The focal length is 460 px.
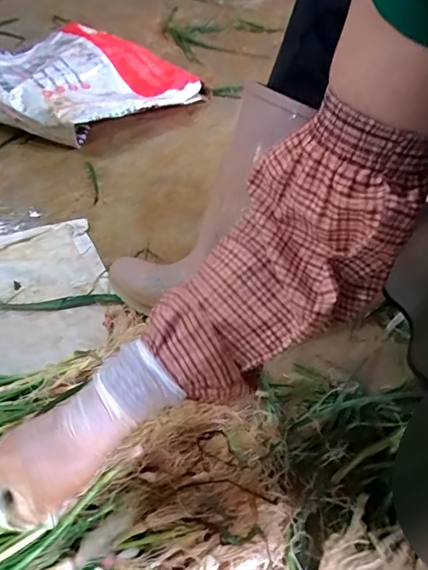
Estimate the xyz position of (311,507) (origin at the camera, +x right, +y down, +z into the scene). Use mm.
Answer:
(104, 237, 496)

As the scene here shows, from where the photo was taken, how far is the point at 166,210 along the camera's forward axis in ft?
2.80

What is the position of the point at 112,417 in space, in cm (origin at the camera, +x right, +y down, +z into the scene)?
(-7.2, 9.4, 32.1)

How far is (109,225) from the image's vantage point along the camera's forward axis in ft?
2.71

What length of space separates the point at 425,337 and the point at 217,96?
884mm

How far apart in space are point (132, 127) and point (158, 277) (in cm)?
55.1

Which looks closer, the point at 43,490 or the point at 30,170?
the point at 43,490

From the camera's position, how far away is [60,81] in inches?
38.76

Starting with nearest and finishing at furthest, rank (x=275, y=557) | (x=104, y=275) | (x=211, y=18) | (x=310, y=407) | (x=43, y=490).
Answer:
(x=43, y=490)
(x=275, y=557)
(x=310, y=407)
(x=104, y=275)
(x=211, y=18)

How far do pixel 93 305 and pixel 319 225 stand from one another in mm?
466

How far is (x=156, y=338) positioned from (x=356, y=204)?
0.527 feet

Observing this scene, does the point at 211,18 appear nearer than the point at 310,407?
No

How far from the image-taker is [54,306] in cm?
69.7

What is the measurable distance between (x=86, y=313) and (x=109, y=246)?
0.480 feet

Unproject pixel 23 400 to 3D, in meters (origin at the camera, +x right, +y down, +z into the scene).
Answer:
(-0.219, 0.133, 0.512)

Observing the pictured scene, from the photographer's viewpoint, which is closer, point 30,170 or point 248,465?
point 248,465

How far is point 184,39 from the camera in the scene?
4.843 ft

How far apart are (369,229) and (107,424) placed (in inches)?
8.61

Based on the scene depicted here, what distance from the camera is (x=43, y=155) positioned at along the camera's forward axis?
0.99m

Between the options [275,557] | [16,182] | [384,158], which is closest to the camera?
[384,158]

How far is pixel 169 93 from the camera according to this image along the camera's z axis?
1.07 metres

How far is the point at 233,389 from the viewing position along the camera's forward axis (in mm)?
351

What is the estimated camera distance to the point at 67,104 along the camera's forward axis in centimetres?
93.4
